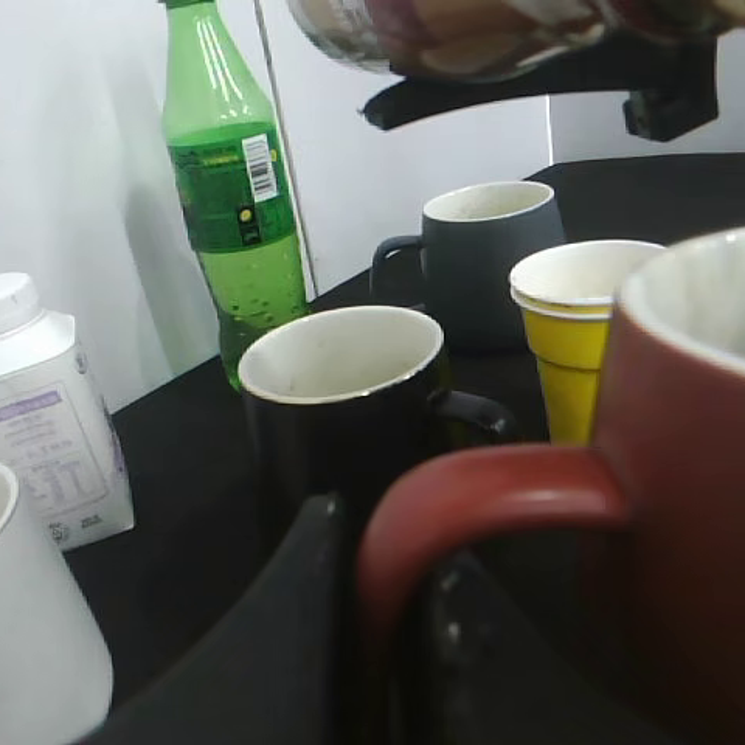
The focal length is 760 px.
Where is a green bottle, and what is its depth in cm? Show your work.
Pixel: (230, 187)
Endpoints: (181, 200), (287, 175)
Apparent span = sqrt((287 - 181)^2 + (200 - 175)^2) = 109 px
Actual span: about 5.8 cm
Distance from the camera = focal length * actual span / apparent span = 760 * 5.8 / 109 = 40.4 cm
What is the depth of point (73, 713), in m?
0.24
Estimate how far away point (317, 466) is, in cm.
26.7
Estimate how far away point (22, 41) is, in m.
0.41
